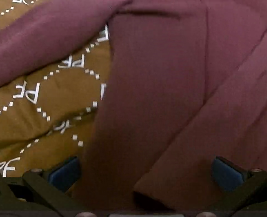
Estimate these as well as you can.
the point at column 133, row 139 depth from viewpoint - 17.4 cm
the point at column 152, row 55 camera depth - 22.6 cm
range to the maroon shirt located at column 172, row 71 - 21.5 cm
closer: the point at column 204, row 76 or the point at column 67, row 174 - the point at column 67, row 174
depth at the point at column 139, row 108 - 18.9 cm
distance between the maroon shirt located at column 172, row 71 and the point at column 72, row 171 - 14.6 cm
